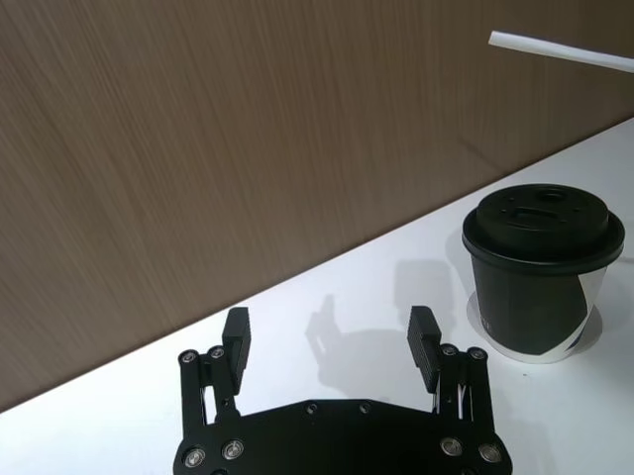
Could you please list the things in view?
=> Lidded cup, thin white stick, black gripper, white surface, wood-grain panel
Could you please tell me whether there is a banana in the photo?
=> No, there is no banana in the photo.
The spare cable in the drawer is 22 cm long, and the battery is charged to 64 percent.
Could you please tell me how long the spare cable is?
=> The spare cable is 22 cm long.
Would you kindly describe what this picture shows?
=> A black two-fingered gripper is over a white surface, with a black-lidded cup to the right, a thin white stick at the upper right and a brown wood-grain panel behind.
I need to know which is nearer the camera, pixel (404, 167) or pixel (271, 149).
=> pixel (271, 149)
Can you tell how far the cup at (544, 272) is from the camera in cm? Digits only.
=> 21.6
